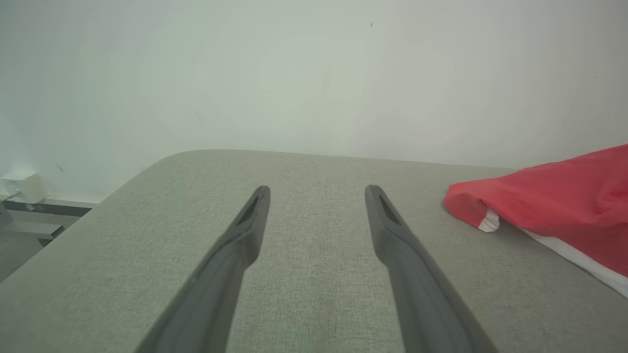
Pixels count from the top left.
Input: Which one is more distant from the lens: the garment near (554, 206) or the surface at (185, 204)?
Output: surface at (185, 204)
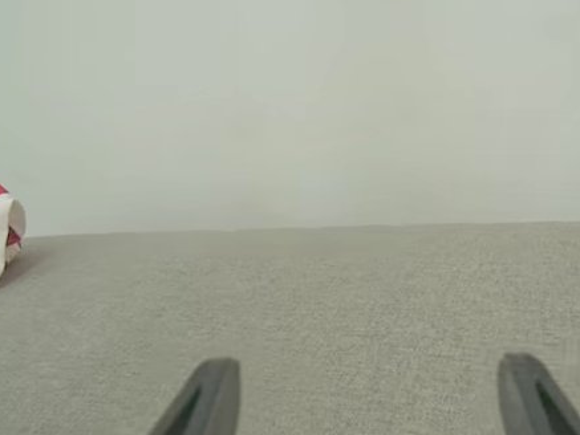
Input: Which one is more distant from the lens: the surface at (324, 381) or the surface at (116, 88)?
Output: surface at (116, 88)
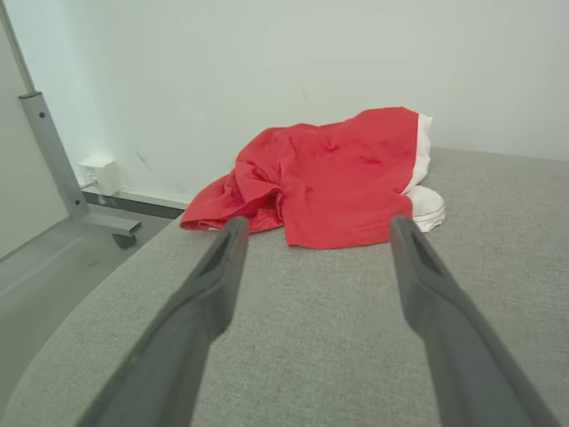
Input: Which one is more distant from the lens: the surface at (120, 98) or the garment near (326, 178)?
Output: surface at (120, 98)
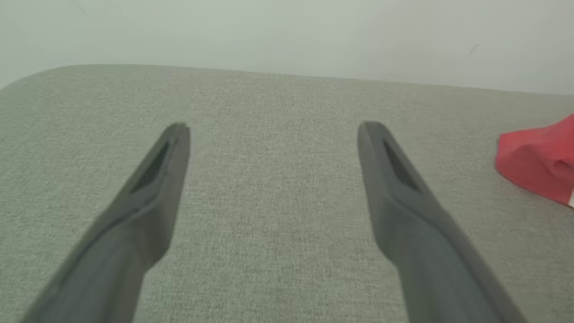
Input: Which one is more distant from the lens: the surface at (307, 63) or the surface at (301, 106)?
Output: surface at (307, 63)
